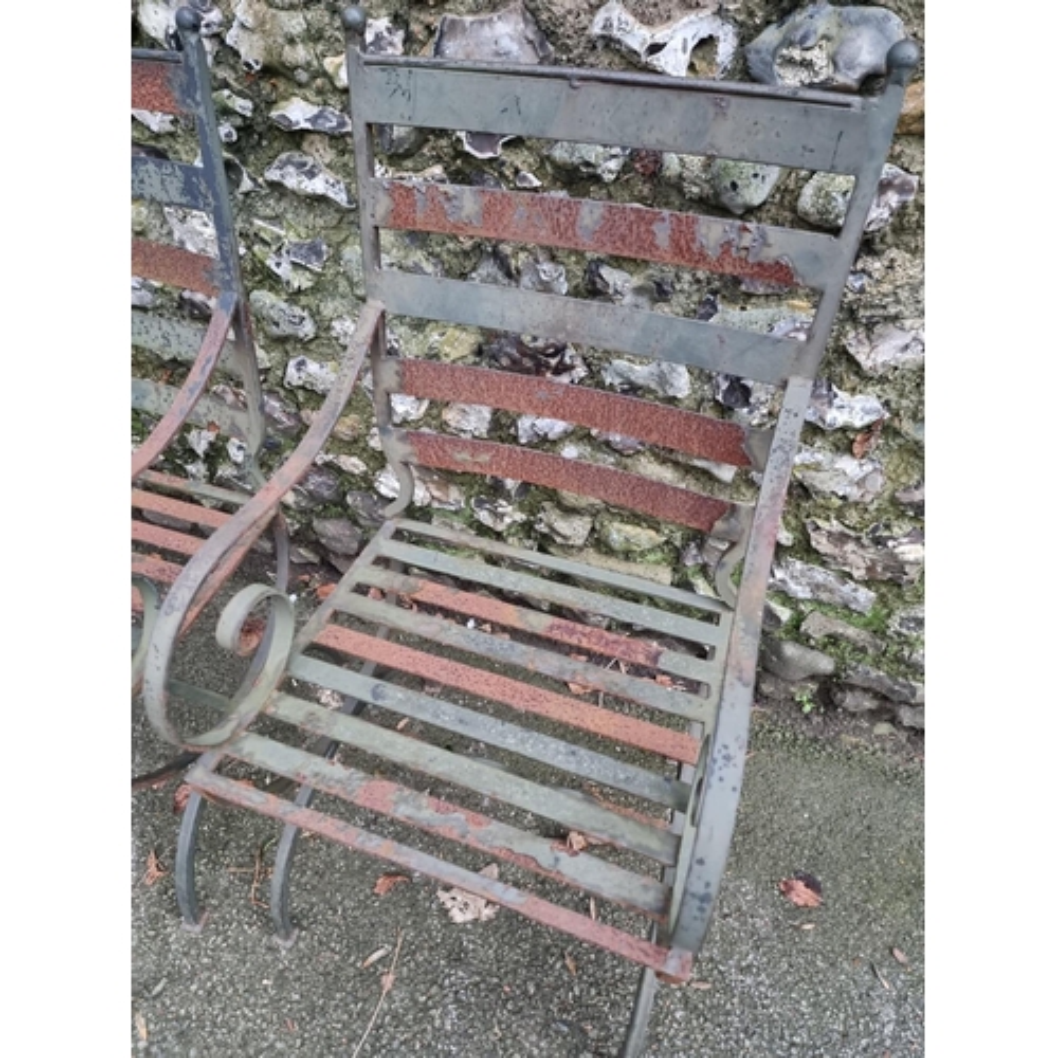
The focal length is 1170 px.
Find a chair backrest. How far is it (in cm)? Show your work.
Location: (616, 238)
Opposite edges: (354, 136), (811, 373)
Size in the image = √((811 - 354)² + (373 - 136)²) = 515 px
Real size ≈ 46.0 cm
Distance = focal length · real size / size in the image = 1170 · 46.0 / 515 = 104.5 cm
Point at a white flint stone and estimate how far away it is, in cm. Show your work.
Location: (307, 178)
Opposite edges: (271, 163), (352, 206)
Size in the image = √((352 - 271)² + (206 - 163)²) = 92 px
Real size ≈ 10.1 cm
Distance = focal length · real size / size in the image = 1170 · 10.1 / 92 = 128.4 cm
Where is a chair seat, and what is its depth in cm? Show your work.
Location: (498, 726)
Opposite edges: (290, 671), (688, 777)
Size in the image = √((688 - 290)² + (777 - 671)²) = 412 px
Real size ≈ 40.8 cm
Distance = focal length · real size / size in the image = 1170 · 40.8 / 412 = 115.9 cm
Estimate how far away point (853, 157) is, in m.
0.957
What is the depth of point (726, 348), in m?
1.066
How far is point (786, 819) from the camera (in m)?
1.360
